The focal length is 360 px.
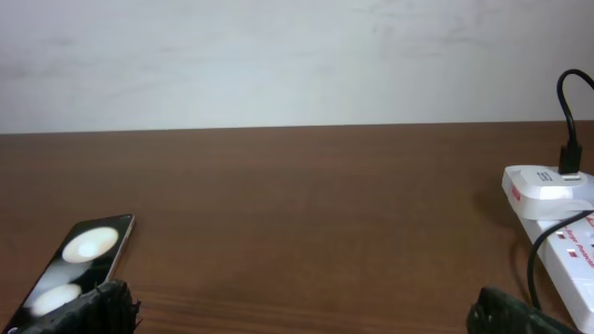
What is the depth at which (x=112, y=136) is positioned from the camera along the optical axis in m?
0.689

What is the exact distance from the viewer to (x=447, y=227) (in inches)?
14.39

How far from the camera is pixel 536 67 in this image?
529 millimetres

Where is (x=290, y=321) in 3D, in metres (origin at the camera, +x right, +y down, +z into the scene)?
(-0.005, 0.125, 0.287)

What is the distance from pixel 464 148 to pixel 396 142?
0.096 meters

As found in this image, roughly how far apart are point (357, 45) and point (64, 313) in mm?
550

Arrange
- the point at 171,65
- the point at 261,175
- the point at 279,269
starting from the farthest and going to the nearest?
the point at 171,65
the point at 261,175
the point at 279,269

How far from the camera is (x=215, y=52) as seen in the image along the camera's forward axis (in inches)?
23.66

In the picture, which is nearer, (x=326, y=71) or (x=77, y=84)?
(x=326, y=71)

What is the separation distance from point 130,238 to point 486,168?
444 millimetres

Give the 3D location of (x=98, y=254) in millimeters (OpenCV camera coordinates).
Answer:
(-206, 91, 375)

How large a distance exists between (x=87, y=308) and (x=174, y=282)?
281mm

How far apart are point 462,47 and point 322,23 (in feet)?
0.701

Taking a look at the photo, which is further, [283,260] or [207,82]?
[207,82]

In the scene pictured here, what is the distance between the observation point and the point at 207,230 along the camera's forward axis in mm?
404

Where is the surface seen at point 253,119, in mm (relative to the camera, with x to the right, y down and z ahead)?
(-78, -85, 648)

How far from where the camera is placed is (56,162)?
1.992 ft

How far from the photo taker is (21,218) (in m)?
0.466

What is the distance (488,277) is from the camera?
30.4cm

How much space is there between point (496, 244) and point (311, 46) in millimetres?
391

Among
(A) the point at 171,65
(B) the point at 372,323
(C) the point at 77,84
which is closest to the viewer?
(B) the point at 372,323

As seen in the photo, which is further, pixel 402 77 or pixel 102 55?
pixel 102 55

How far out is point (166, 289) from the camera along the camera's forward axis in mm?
332
